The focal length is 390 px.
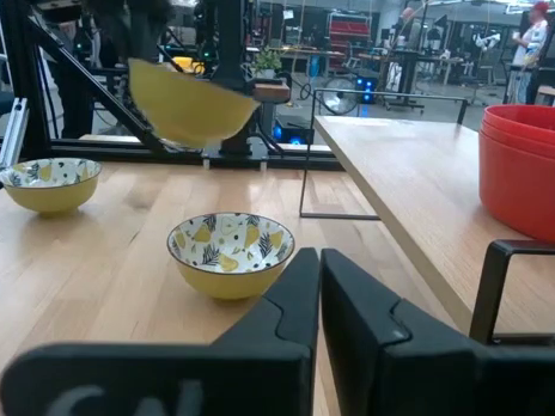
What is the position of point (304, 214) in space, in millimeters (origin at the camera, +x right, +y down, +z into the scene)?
(40, 10, 580)

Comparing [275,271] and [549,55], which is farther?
[549,55]

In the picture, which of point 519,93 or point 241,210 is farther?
point 519,93

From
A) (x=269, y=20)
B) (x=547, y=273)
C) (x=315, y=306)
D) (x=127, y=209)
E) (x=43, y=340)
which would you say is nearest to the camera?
(x=315, y=306)

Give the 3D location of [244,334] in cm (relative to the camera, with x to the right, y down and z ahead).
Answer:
(-0.5, 2.0, 6.1)

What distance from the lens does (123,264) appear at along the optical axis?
421mm

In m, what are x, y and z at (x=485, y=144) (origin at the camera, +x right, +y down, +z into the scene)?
(0.127, -0.039, 0.234)

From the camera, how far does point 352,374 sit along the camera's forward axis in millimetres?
73

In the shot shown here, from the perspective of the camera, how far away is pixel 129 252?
0.445 meters

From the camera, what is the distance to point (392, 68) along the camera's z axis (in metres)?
3.342

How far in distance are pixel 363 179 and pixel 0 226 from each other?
1.462ft

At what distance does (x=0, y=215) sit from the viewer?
1.643 ft

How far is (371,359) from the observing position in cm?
6.2

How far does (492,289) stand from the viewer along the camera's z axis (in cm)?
13.2

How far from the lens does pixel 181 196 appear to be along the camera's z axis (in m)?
0.608

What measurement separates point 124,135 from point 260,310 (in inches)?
30.71

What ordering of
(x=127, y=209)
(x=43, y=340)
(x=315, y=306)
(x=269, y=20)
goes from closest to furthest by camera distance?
(x=315, y=306), (x=43, y=340), (x=127, y=209), (x=269, y=20)

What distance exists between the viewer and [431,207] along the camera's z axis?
0.252 metres

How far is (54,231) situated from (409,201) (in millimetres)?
422

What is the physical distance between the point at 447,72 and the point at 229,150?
330.2 cm

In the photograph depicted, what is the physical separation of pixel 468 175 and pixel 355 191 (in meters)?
0.367

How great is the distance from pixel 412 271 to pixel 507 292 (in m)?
0.306

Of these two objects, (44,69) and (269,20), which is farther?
(269,20)
